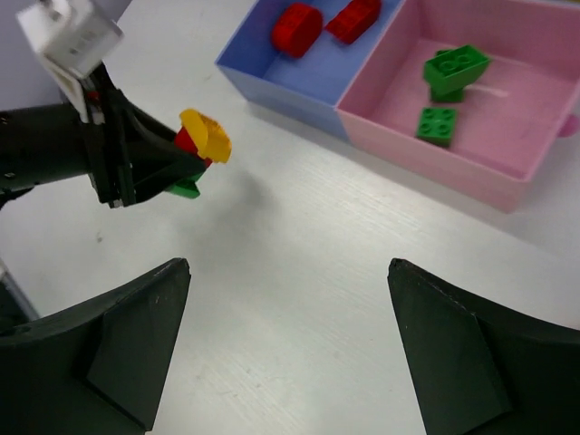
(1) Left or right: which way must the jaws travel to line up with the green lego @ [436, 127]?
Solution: right
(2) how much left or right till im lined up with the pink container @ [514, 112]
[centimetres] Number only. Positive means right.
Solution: 21.1
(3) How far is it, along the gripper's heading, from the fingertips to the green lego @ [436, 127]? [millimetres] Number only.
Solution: 201
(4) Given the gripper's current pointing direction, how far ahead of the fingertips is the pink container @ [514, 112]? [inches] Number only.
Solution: 8.2
